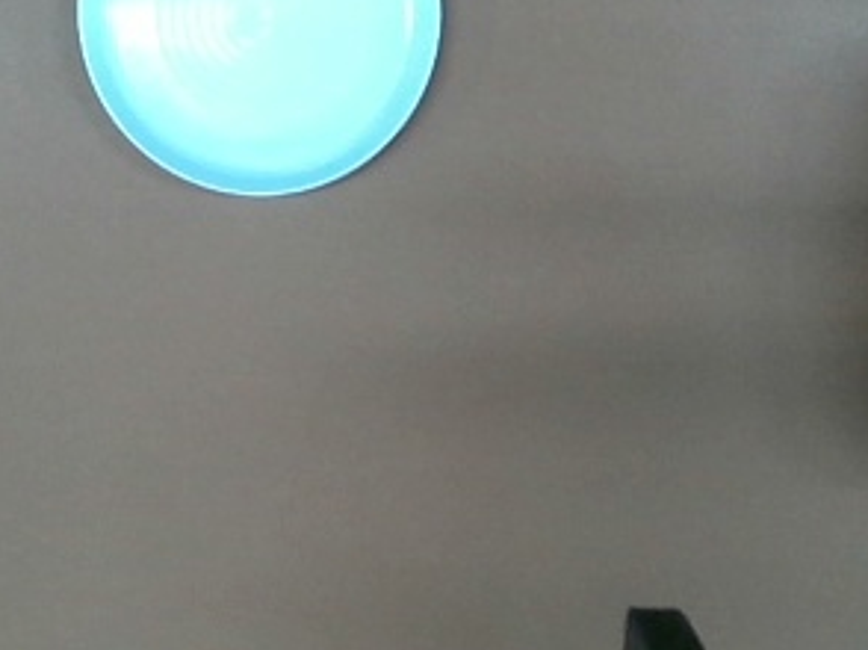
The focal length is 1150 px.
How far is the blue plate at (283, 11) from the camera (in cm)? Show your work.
Real size ~ 18.4 cm
Edge pixels: (81, 11), (438, 11)
Apparent size = 438 - 81 = 357 px
Depth = focal length * real size / apparent size = 1150 * 18.4 / 357 = 59.3 cm
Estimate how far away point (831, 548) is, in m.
0.65
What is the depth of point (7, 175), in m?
0.61
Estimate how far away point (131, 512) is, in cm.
63.3
